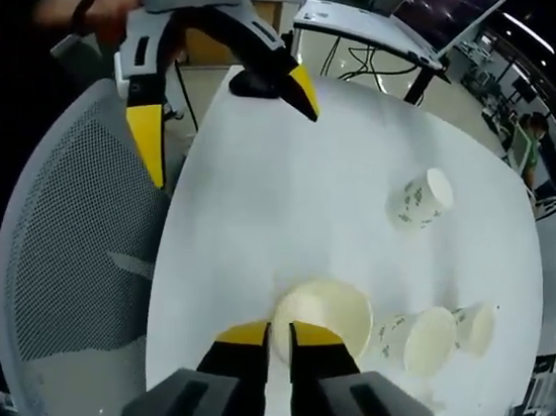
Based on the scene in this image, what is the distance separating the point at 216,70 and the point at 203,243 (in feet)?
6.049

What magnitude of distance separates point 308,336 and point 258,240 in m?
0.158

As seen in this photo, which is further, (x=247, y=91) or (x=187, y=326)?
(x=247, y=91)

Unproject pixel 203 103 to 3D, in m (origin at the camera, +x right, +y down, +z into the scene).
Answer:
(-0.531, -0.758, 1.329)

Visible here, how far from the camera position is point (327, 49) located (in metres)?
1.860

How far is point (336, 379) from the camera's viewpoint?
0.161 ft

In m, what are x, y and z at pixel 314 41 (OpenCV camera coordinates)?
(0.433, -1.994, 1.931)

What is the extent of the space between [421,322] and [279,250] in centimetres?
16.9

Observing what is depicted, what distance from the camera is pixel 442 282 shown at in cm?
23.7

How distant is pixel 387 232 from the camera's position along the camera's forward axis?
0.259 m

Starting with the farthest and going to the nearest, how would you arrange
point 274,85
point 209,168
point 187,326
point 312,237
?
point 209,168
point 312,237
point 187,326
point 274,85

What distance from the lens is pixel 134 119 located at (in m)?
0.089

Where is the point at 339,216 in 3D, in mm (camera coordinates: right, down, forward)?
(77, 11, 261)

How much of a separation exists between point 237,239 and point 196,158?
0.435ft

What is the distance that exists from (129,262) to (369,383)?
27.9 cm

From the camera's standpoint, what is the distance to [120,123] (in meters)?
0.182

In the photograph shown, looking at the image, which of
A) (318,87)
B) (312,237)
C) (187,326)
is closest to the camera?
(187,326)

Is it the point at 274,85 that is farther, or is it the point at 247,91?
the point at 247,91

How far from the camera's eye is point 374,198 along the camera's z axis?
0.278 meters

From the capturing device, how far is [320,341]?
0.268ft

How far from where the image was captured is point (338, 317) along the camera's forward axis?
129mm

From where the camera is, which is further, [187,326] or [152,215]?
[152,215]

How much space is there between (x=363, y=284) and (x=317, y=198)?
122mm
